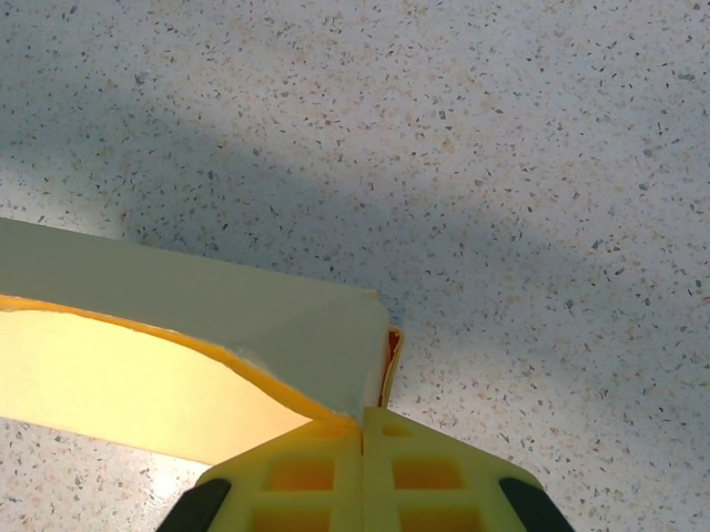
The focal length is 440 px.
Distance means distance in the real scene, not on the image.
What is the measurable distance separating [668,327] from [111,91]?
0.31 m

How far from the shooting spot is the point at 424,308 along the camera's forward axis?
208 millimetres

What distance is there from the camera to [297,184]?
0.22 metres

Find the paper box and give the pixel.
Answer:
[189,299]

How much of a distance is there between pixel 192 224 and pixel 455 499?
0.658 ft

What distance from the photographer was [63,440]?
21.4 centimetres

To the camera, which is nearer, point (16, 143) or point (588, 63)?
point (588, 63)

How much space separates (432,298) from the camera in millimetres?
208

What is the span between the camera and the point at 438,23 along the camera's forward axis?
228 millimetres

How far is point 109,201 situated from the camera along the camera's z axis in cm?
23.1

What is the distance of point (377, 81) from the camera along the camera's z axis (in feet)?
0.74

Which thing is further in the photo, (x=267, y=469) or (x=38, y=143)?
(x=38, y=143)

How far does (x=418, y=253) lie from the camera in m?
0.21

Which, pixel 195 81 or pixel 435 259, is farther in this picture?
pixel 195 81

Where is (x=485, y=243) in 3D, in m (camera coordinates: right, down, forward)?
(0.062, -0.013, 0.210)

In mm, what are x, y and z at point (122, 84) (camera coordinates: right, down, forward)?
(-131, -104, 240)

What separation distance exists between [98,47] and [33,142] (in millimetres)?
65

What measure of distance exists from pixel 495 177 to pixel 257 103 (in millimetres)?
130
